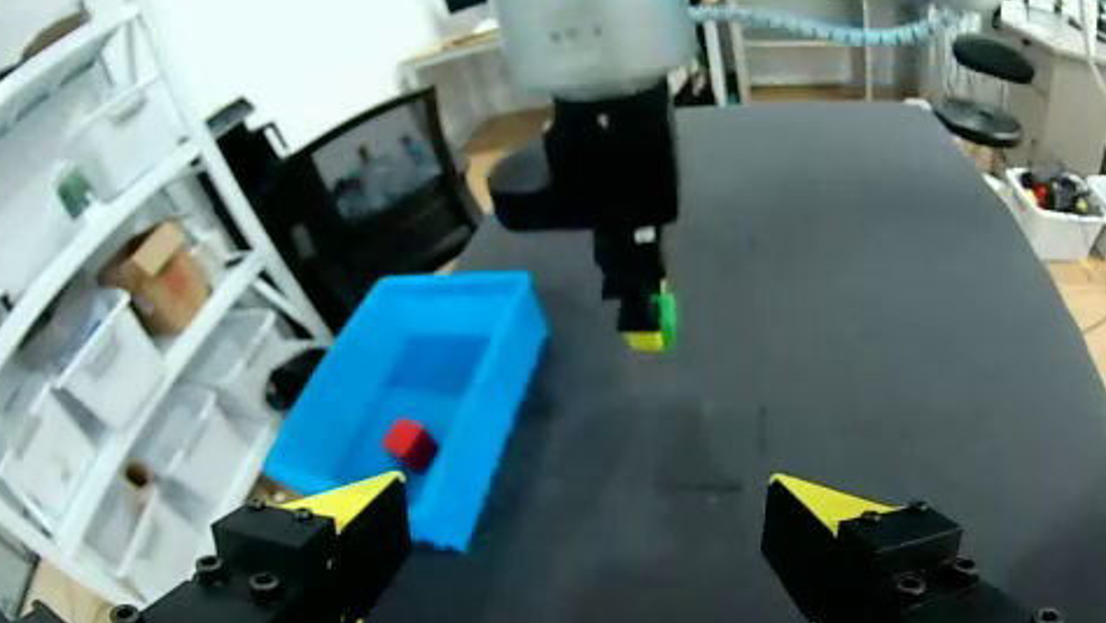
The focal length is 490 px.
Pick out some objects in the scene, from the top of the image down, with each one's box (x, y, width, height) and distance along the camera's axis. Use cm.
1. computer monitor: [303, 91, 140, 133], 108.2 cm
2. blue plastic bin: [264, 273, 282, 278], 45.7 cm
3. white plastic bin: [191, 308, 117, 110], 119.2 cm
4. white plastic bin: [135, 387, 115, 117], 97.4 cm
5. red block: [383, 418, 56, 56], 34.9 cm

